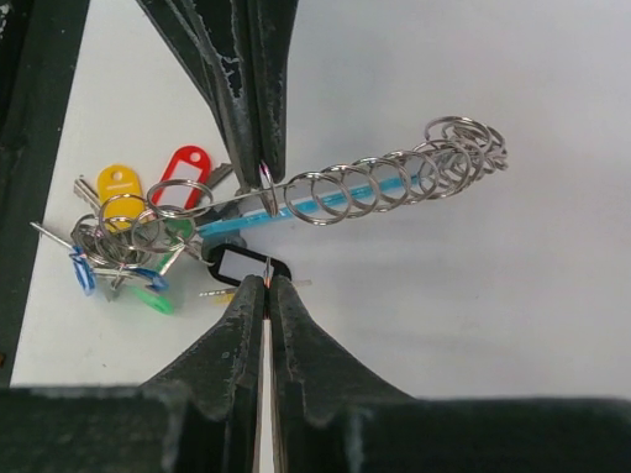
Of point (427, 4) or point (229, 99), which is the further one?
point (427, 4)

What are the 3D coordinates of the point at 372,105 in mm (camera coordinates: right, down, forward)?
(35, -83, 339)

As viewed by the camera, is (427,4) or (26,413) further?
(427,4)

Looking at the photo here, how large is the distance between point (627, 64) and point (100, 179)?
384 millimetres

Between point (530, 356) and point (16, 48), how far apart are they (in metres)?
0.36

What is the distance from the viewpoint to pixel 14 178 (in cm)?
27.9

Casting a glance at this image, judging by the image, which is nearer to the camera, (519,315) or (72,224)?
(72,224)

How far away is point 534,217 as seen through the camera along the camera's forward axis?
0.36 m

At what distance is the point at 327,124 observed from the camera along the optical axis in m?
0.33

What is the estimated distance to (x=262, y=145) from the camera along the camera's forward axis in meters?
0.15

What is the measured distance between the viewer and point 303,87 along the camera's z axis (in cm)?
32.6

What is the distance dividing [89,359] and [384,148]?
0.692ft

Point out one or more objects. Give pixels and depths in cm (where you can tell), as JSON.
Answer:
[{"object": "bright blue band", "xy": [325, 195]}, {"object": "black-framed tag", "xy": [238, 262]}, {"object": "green-headed key", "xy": [154, 299], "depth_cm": 27.8}]

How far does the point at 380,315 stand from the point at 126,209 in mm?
158

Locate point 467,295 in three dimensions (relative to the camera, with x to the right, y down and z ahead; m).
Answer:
(0.093, 0.037, 0.338)

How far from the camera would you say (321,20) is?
338 mm

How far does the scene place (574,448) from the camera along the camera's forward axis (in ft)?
0.11

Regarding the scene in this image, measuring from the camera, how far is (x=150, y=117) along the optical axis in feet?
0.97
